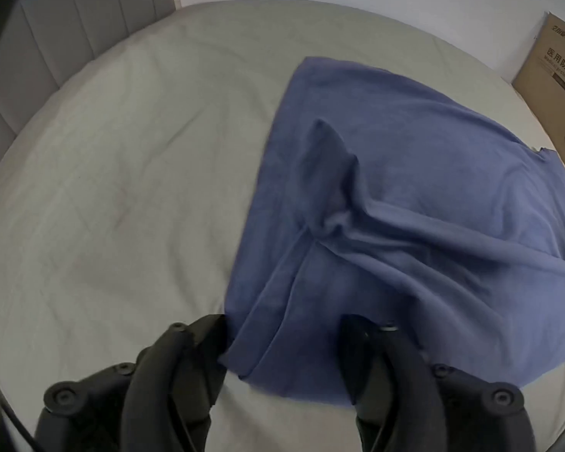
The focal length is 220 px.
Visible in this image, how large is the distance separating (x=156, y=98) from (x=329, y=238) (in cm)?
22.9

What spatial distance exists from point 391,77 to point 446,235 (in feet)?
0.739

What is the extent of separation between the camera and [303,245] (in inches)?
6.07

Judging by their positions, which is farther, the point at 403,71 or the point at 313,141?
the point at 403,71

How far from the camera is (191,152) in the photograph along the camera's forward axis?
15.2 cm

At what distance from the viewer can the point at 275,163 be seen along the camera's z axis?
0.494 ft

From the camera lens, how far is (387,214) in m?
0.154

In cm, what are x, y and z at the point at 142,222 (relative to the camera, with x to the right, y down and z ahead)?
(-9.5, -0.2, 12.7)

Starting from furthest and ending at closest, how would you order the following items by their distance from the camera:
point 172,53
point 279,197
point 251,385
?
point 172,53, point 279,197, point 251,385

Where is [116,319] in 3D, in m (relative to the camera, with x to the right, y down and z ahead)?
(-0.102, 0.058, 0.101)

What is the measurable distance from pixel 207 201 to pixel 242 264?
0.047 m

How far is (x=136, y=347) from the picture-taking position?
9.5 cm

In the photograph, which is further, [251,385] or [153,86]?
[153,86]

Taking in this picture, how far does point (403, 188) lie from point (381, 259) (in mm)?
70

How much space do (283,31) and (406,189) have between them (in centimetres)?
34.2

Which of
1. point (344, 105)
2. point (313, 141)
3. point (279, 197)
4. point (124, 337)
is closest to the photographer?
point (124, 337)

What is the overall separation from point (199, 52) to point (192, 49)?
3.0cm

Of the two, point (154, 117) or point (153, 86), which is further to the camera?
point (153, 86)

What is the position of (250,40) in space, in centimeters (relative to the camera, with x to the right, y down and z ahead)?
(-5.0, -28.7, 25.4)

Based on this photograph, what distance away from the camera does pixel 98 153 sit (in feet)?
0.508

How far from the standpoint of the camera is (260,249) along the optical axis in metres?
0.146

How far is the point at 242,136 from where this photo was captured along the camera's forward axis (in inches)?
6.28

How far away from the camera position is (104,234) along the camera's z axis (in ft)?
0.402
